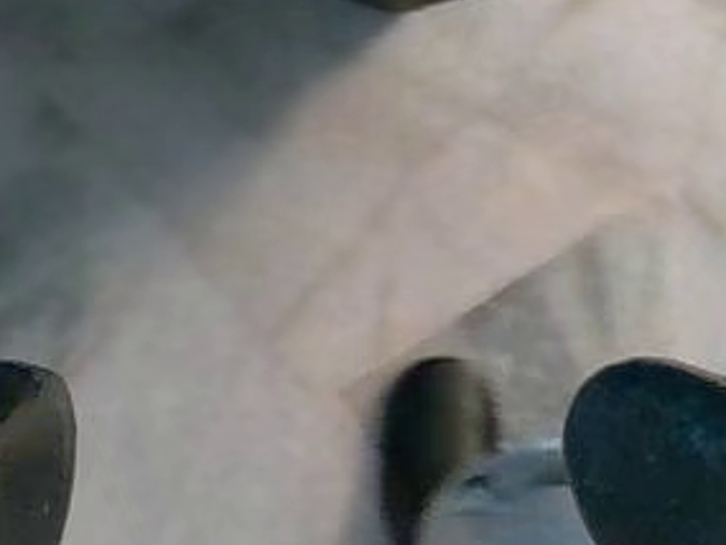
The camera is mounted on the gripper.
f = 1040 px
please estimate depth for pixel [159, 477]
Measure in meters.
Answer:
Approximately 0.619 m.
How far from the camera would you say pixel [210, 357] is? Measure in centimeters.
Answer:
Approximately 62.5 cm.
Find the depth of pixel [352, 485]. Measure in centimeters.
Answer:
Approximately 63.0 cm.
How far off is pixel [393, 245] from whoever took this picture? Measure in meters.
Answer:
Approximately 0.640 m.
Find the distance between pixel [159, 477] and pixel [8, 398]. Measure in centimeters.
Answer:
Approximately 55.6 cm.
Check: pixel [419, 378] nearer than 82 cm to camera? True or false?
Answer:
True.
